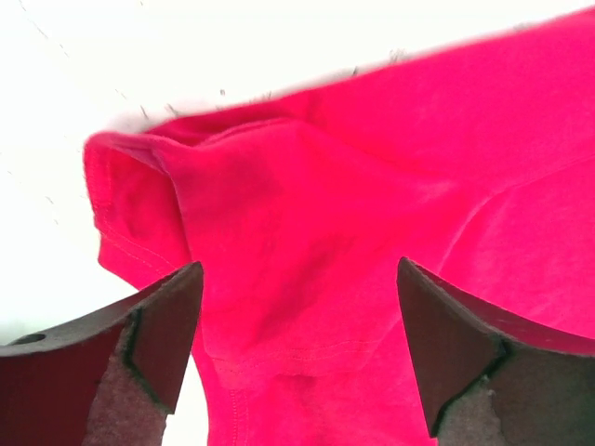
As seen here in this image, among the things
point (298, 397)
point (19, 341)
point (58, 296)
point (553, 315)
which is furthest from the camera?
point (553, 315)

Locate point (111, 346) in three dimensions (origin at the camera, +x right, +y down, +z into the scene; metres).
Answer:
(-0.042, 0.026, 0.079)

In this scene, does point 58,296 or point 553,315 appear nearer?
point 58,296

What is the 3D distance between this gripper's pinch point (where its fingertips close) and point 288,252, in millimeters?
81

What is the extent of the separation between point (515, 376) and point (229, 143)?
16.7cm

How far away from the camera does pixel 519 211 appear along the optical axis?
252mm

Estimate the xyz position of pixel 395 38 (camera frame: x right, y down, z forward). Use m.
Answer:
(0.056, -0.113, 0.219)

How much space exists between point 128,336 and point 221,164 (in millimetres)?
125

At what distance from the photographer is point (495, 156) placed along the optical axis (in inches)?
9.45

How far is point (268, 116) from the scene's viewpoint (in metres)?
0.211

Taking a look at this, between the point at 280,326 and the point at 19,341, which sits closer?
the point at 19,341

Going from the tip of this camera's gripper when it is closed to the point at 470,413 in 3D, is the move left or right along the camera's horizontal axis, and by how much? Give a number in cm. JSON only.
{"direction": "right", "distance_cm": 4.2}

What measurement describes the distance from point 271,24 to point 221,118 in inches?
2.40

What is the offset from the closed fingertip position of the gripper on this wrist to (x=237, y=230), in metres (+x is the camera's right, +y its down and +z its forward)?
(-0.038, -0.015, 0.070)

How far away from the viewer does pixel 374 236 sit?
0.779 ft

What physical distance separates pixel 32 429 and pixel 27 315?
199 mm

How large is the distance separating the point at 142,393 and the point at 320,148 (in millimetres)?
159

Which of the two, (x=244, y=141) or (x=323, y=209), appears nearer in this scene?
(x=244, y=141)

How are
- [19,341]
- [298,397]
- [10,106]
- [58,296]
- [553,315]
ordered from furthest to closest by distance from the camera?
[553,315] > [298,397] > [58,296] > [10,106] > [19,341]

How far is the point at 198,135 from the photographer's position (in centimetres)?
20.5

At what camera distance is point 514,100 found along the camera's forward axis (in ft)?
0.767

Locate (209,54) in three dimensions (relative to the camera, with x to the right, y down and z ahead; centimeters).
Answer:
(-5.3, -9.7, 20.5)

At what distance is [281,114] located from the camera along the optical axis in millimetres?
212

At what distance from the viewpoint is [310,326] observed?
9.53 inches

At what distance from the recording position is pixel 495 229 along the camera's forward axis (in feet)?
0.828

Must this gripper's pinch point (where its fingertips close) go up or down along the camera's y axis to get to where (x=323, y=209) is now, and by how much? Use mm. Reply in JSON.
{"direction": "up", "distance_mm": 28}

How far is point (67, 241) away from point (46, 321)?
0.053 metres
